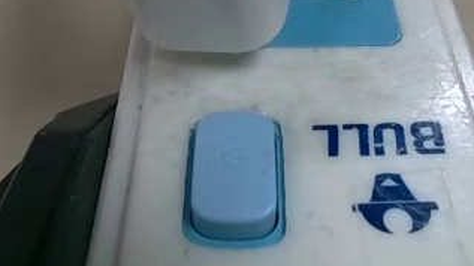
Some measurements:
Quick question, how long is the blue switch at pixel (232, 192)? Tell me briefly. Answer: Around 0.7 inches long.
Can you estimate how wide the blue switch at pixel (232, 192) actually is? Tell me briefly. Answer: About 0.5 inches.
